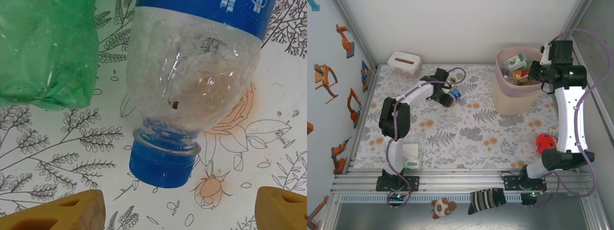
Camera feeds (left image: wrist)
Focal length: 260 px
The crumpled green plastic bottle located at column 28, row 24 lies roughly 79 millimeters from the fingertips.
